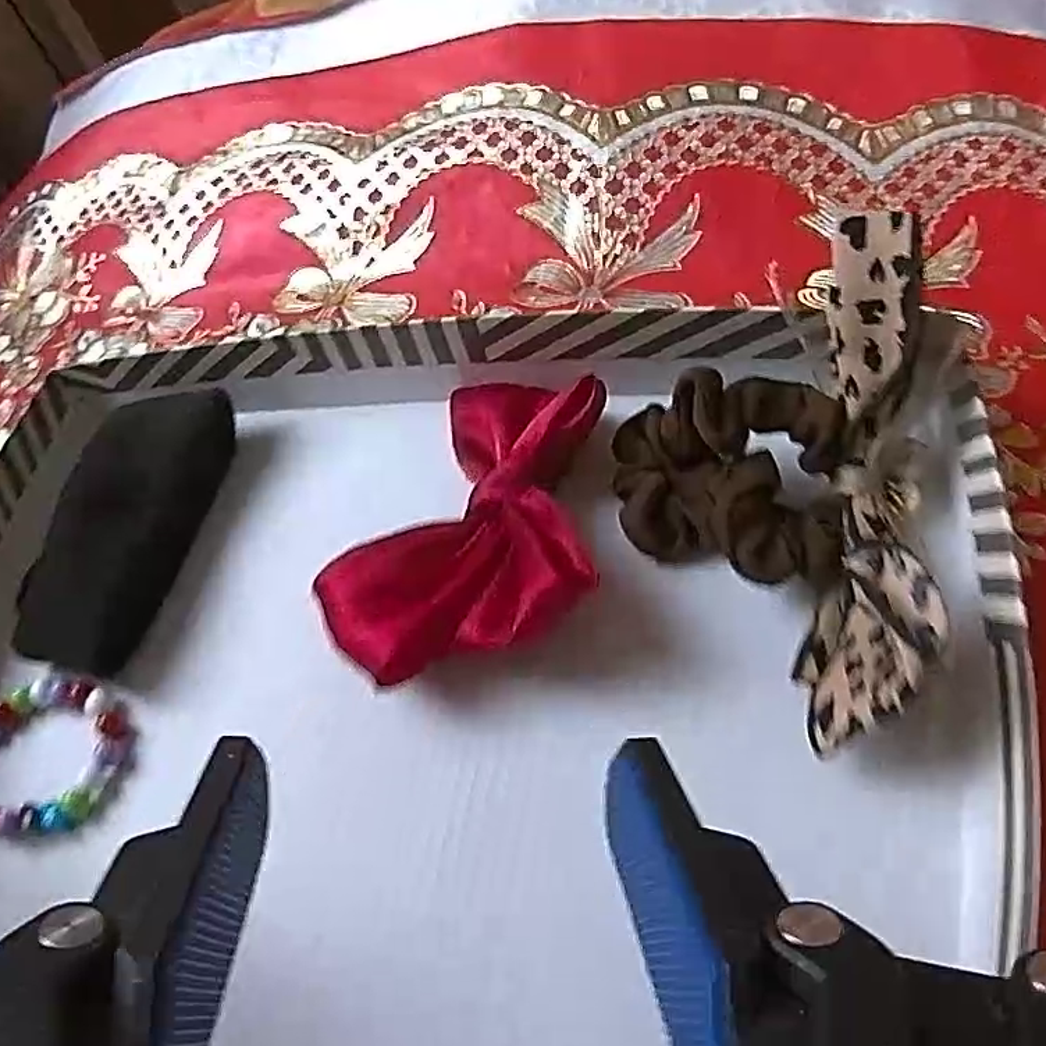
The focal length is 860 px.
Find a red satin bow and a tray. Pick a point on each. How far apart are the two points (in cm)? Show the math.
Red satin bow: at (488, 577), depth ≈ 22.3 cm
Tray: at (443, 1010), depth ≈ 18.6 cm
Difference in the image plane ≈ 10.4 cm
Depth difference = 22.3 − 18.6 = 3.7 cm
Straight-line distance = √(difference in the image plane² + depth difference²) = √(10.4² + 3.7²) = 11.0 cm
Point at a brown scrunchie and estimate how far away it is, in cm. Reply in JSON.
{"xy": [690, 483], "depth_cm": 22.3}
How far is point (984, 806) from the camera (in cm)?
16.3
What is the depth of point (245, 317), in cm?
35.9
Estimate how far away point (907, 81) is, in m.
0.263
